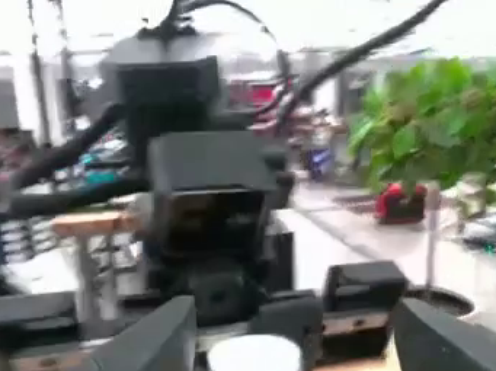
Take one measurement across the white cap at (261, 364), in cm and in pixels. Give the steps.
Real span ≈ 2.7 cm
Endpoints: (208, 364), (300, 364)
Apparent span = 300 - 208 = 92 px
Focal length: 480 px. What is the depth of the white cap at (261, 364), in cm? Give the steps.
Depth = focal length · real span / apparent span = 480 · 2.7 / 92 = 14.1 cm
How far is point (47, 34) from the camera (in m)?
3.127
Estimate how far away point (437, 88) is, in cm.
51.7
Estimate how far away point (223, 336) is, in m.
0.202
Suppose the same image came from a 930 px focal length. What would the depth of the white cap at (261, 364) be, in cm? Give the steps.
Depth = focal length · real span / apparent span = 930 · 2.7 / 92 = 27.3 cm
